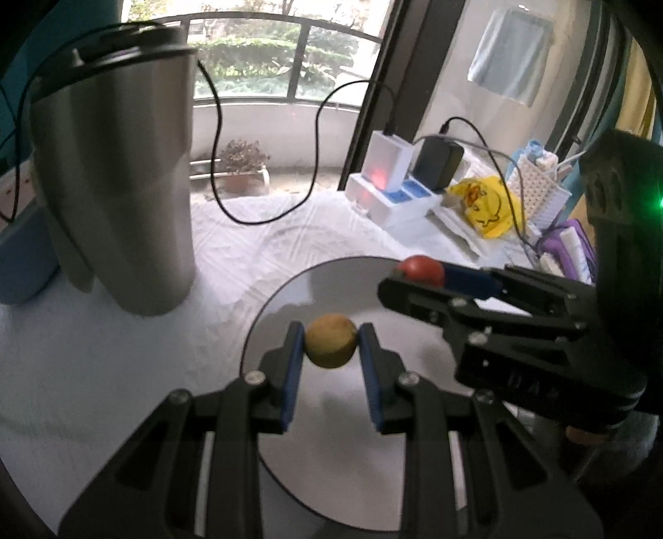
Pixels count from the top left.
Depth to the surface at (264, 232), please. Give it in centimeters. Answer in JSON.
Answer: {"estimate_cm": 21.8}
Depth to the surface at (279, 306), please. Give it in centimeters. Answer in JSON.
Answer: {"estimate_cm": 14.1}
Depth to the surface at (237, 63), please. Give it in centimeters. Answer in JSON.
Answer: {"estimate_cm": 118.2}
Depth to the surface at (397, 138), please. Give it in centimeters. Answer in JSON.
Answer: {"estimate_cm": 23.9}
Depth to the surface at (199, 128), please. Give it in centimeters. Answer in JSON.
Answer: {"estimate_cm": 128.6}
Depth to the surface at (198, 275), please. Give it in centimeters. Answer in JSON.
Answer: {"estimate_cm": 17.2}
